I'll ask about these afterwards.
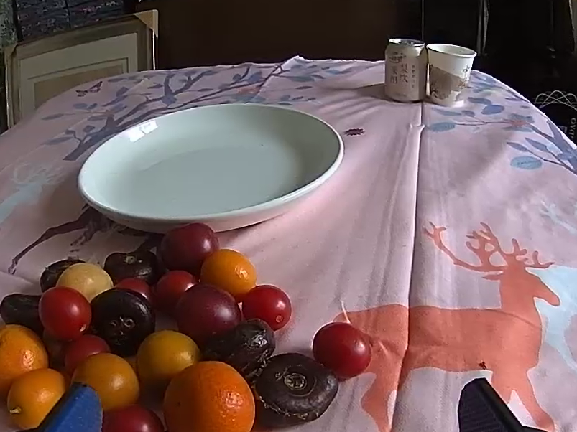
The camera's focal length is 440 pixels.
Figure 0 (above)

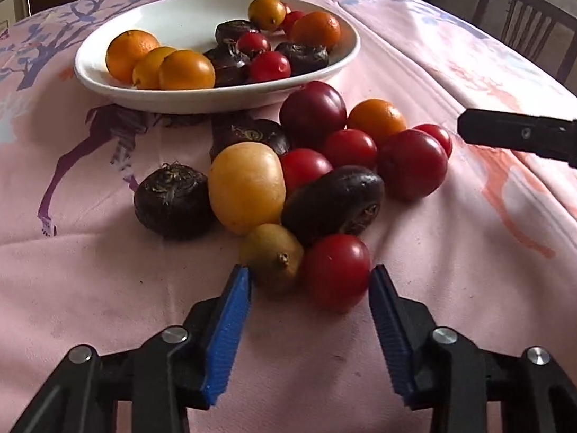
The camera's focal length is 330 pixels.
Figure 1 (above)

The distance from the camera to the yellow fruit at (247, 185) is 13.0 centimeters.
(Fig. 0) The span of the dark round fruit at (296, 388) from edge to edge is 3.8 centimeters.
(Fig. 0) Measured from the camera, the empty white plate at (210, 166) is 45.1 centimeters away.
